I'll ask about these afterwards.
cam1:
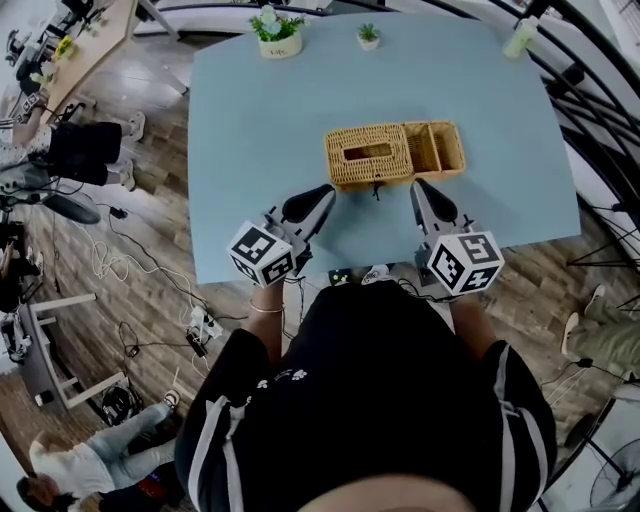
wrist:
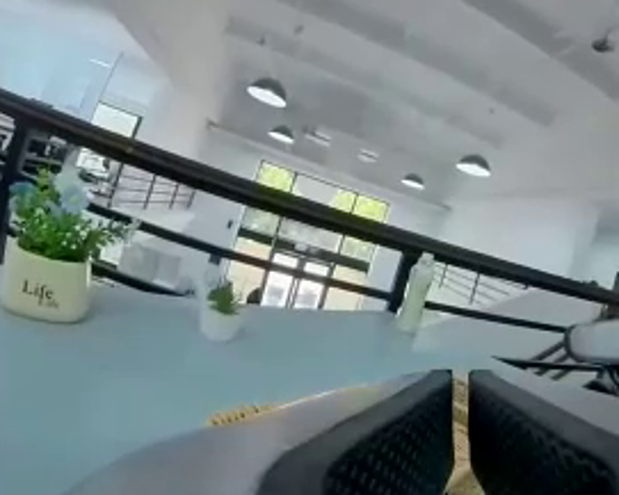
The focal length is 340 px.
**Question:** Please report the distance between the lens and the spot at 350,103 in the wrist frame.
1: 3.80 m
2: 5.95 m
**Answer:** 2

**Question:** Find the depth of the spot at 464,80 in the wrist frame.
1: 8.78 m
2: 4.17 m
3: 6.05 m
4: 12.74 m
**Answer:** 2

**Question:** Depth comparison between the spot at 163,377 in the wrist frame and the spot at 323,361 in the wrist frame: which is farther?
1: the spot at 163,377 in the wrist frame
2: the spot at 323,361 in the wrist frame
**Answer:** 2

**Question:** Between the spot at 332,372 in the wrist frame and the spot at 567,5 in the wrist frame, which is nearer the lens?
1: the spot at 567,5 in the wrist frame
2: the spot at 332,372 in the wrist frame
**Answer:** 2

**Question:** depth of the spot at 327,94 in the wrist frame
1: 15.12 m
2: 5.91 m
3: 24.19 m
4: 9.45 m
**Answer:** 2

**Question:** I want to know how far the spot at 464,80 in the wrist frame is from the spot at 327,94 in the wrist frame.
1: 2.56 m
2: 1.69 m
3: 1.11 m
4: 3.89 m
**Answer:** 1

